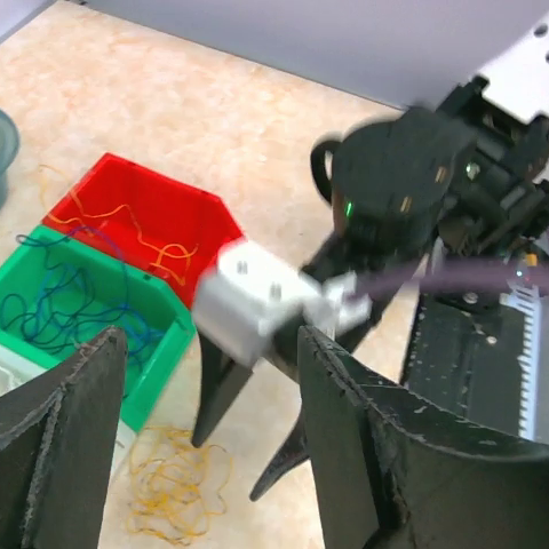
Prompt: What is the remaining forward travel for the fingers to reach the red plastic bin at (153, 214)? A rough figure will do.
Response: 0.34m

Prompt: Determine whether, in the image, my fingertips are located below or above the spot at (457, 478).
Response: above

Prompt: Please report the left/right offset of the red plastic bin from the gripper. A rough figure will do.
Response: 0.07m left

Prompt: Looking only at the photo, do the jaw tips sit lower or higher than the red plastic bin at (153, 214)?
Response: lower

